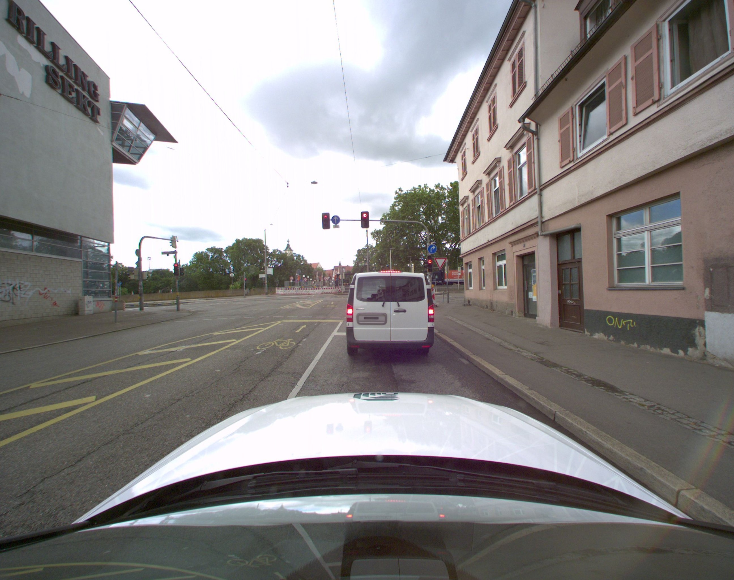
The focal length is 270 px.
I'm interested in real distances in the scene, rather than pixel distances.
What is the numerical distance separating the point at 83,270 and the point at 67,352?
14477 millimetres

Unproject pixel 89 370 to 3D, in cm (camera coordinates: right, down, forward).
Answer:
(-540, 155, 524)

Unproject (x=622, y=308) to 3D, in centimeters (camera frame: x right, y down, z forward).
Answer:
(591, 48, 649)

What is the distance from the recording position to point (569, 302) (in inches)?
337

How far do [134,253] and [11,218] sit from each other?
30.3 ft

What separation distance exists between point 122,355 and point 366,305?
6005 millimetres

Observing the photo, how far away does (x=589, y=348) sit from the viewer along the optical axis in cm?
613

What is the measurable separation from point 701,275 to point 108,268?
92.6 ft

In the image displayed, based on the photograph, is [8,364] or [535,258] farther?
[535,258]

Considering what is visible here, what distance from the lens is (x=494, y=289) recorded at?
13.9m

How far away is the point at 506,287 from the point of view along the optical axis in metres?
12.8

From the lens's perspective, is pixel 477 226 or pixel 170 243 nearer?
pixel 477 226

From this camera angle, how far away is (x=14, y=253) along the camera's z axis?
13.1 m

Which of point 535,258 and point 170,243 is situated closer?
point 535,258

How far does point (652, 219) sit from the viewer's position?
5.92m

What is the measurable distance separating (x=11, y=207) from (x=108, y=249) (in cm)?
797

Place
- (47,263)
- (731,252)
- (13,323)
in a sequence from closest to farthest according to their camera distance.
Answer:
1. (731,252)
2. (13,323)
3. (47,263)

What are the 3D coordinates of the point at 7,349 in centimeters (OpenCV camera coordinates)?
(-1075, 177, 810)

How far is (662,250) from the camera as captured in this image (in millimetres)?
5716

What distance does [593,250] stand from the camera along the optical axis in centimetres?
727

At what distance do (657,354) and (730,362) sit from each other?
3.17 feet

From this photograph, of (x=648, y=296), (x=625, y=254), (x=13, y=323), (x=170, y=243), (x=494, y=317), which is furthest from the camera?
(x=170, y=243)

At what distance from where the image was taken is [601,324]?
707 cm
